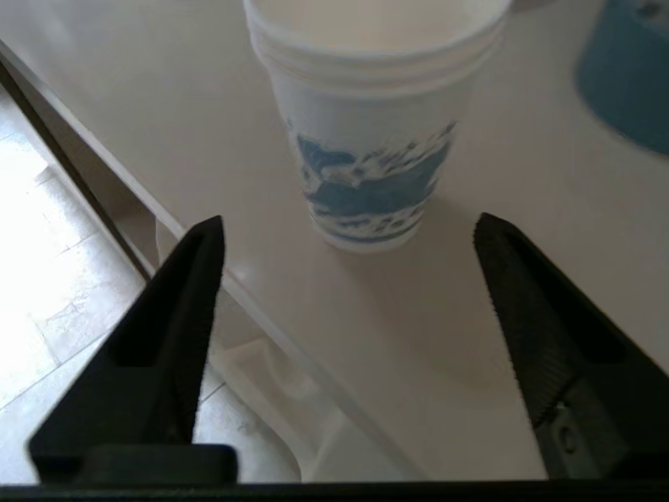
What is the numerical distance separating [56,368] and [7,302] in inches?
11.38

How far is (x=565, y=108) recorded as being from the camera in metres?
0.261

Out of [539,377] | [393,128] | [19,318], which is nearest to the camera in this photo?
[539,377]

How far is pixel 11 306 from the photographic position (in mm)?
1231

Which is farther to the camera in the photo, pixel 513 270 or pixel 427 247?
pixel 427 247

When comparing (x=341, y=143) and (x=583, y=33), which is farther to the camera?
(x=583, y=33)

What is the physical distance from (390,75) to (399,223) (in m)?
0.071

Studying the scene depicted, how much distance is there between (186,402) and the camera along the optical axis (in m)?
0.084

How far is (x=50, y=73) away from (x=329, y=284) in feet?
0.864

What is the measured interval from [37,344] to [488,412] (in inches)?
52.17

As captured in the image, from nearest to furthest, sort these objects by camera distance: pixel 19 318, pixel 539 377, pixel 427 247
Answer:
1. pixel 539 377
2. pixel 427 247
3. pixel 19 318

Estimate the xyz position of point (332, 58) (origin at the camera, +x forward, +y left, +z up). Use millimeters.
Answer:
(124, 1, 53)

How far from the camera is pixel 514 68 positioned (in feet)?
0.934

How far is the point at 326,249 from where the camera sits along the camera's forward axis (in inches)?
8.25

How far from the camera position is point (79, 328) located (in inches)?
46.45

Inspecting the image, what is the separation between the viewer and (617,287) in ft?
0.633

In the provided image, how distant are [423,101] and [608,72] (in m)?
0.160

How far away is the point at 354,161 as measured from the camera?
14.6 centimetres

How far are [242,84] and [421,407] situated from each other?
0.733ft

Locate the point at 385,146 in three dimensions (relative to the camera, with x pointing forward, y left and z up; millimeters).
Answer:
(139, -15, 32)

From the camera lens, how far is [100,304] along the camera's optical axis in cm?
121.3

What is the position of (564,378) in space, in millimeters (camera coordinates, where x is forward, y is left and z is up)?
(83, -41, -23)

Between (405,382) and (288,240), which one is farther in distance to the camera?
(288,240)
